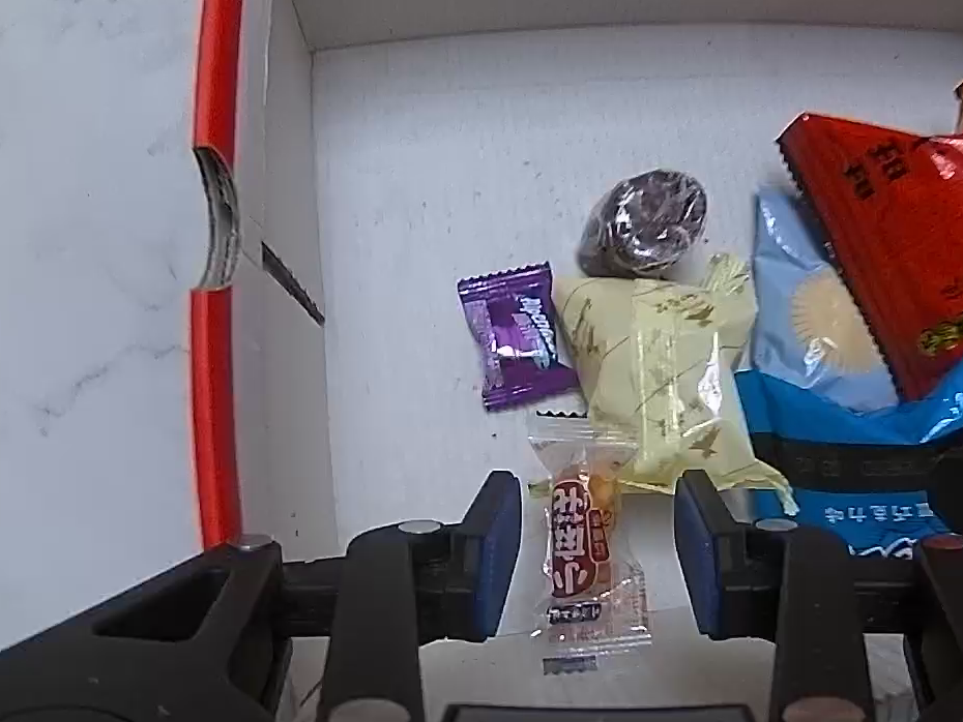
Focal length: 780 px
- Which direction, left or right, would the light blue packet near column 813, row 321 need to go to end up on the other side of the dark foil-wrapped round snack as seen by the camera?
- left
- If the image were rotated by two quarter turns, would the pale yellow packet near column 667, row 382 sit on the right or left?
- left
- To look directly at the dark foil-wrapped round snack, should a person facing the camera head-on turn right or left?
- left
- To put the purple candy near column 507, row 329 on the opposite side of the light blue packet near column 813, row 321 in the camera's view, should it be moved left or right?
- right
- Reading the photo right to left like a line of Arabic text, do you come to the red chip bag near column 936, row 228 after or before the photo's centre?
- before
